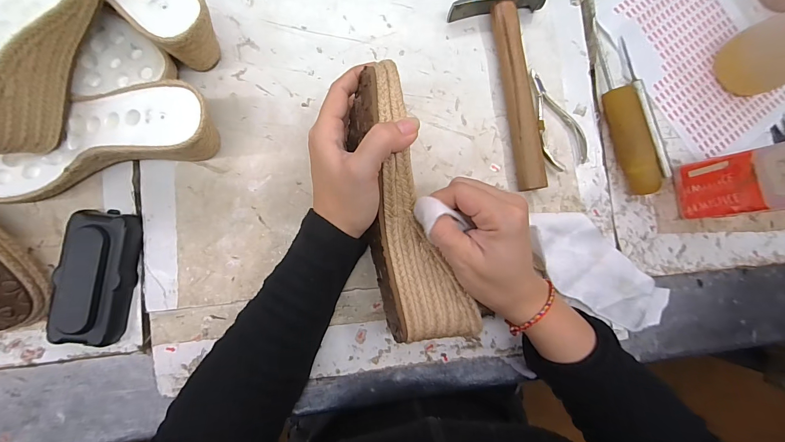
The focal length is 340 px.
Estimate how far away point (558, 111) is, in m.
0.327
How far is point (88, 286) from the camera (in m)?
0.266
